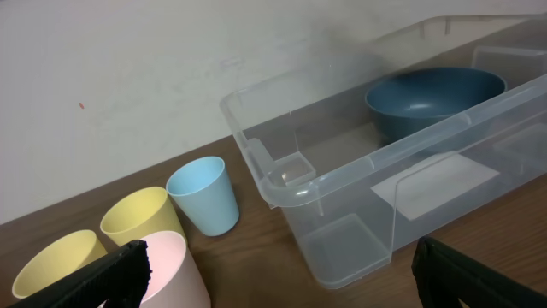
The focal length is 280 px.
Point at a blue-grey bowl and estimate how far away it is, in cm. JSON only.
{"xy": [422, 95], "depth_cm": 45.4}
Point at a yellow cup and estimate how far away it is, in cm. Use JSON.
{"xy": [77, 249], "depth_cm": 30.6}
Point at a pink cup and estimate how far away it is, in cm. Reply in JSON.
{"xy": [177, 290], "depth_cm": 21.8}
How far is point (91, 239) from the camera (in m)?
0.295
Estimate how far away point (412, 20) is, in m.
0.614
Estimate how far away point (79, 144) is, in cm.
54.9
